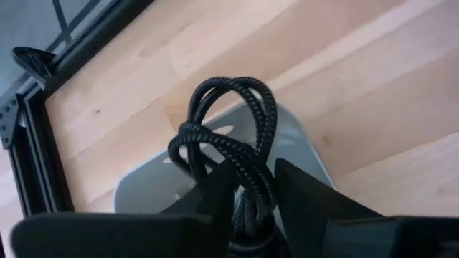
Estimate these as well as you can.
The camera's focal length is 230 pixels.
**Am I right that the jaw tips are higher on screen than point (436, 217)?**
yes

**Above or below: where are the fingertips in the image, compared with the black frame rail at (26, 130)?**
below

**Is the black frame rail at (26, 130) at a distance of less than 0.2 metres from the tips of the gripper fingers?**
no

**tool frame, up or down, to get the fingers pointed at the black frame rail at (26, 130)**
down

